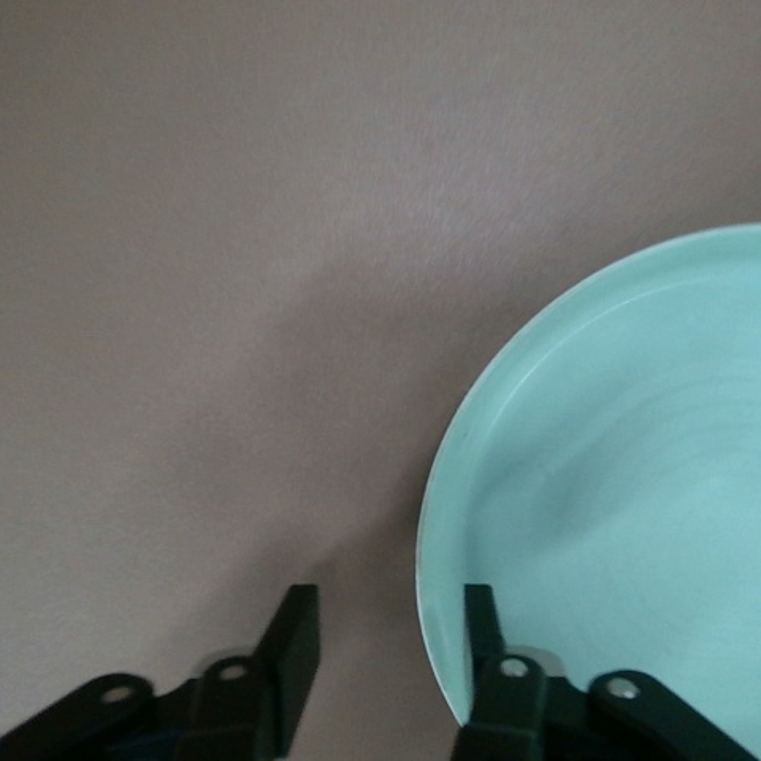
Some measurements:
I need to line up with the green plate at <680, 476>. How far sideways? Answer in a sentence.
The left-right offset of the green plate at <680, 476> with respect to the end effector is 84 mm to the right.
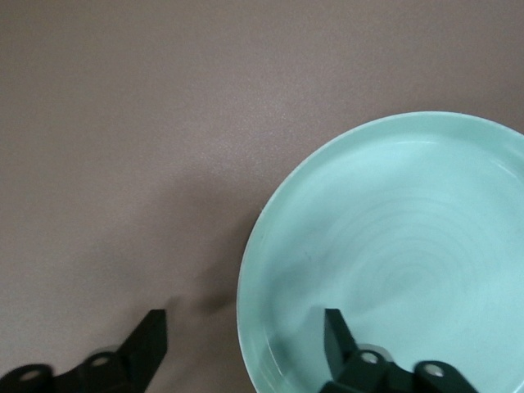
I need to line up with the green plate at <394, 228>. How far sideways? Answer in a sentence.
The left-right offset of the green plate at <394, 228> with respect to the end effector is 78 mm to the right.
